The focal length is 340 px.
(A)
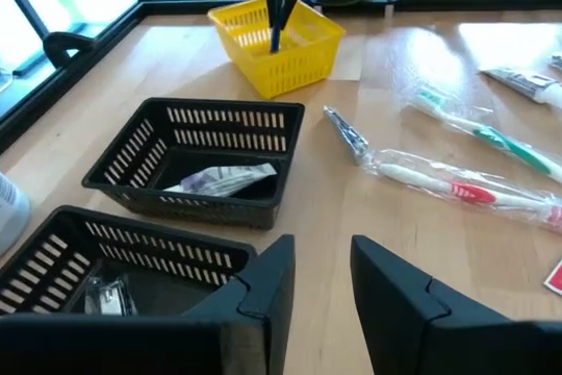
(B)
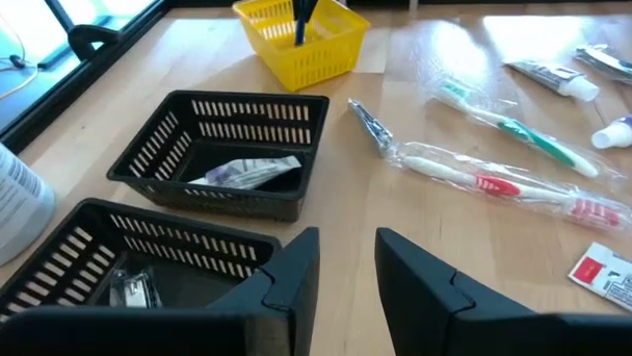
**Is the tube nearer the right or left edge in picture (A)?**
right

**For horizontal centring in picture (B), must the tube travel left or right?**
left

